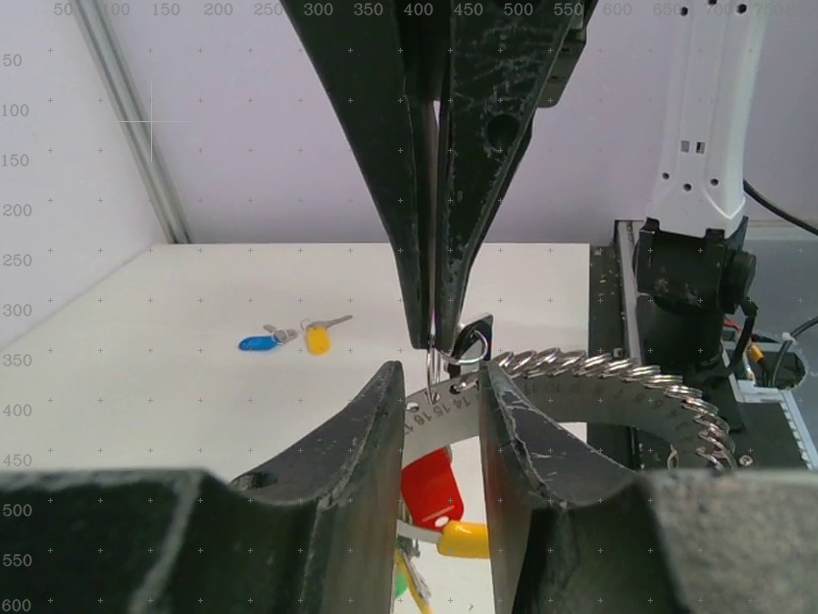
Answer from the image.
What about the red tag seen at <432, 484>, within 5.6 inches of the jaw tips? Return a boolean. true
